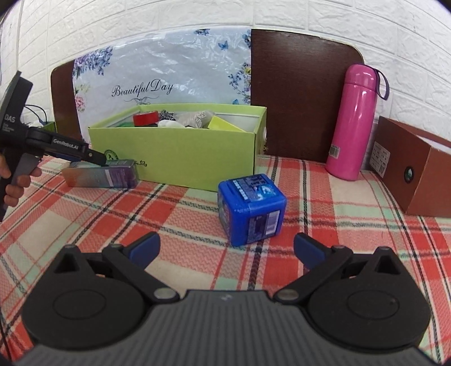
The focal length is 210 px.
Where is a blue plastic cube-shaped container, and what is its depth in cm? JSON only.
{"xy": [252, 207], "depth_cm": 19.0}
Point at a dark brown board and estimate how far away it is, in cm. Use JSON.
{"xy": [299, 93], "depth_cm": 33.8}
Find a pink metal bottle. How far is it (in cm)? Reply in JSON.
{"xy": [354, 124], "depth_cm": 28.0}
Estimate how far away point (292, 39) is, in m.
0.293
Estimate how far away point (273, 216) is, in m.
0.204
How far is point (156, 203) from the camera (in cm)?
26.7
